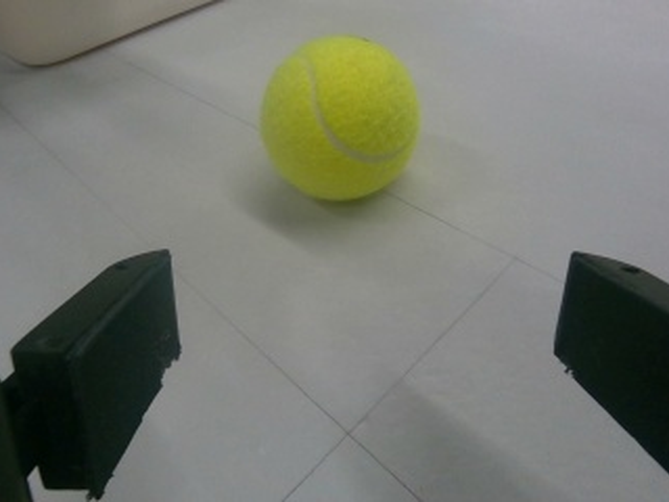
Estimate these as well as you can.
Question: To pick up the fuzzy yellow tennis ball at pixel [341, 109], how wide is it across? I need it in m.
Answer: 0.061 m.

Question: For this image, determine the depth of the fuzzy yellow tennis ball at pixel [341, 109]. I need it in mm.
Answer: 162 mm.

